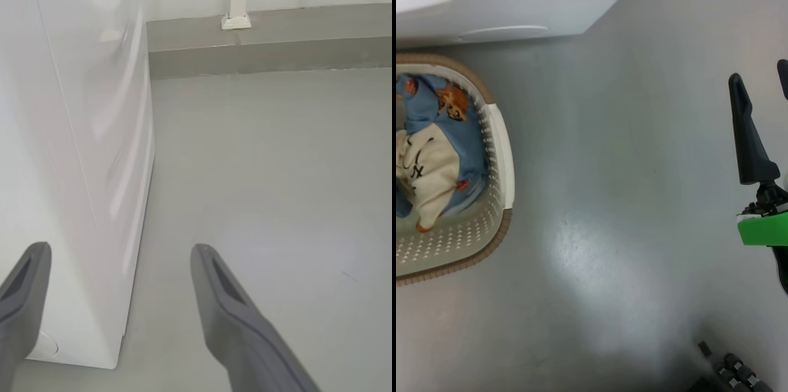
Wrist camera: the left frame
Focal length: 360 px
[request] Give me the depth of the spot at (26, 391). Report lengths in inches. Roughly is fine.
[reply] About 14in from the camera.
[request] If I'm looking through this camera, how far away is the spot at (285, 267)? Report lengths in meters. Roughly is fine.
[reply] Roughly 0.52m from the viewpoint.
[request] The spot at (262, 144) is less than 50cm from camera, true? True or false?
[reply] False
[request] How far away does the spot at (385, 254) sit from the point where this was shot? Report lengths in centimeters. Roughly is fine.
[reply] That's 55cm.
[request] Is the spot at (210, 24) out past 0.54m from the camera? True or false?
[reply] True
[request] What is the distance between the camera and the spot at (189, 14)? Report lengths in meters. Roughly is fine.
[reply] About 1.09m.
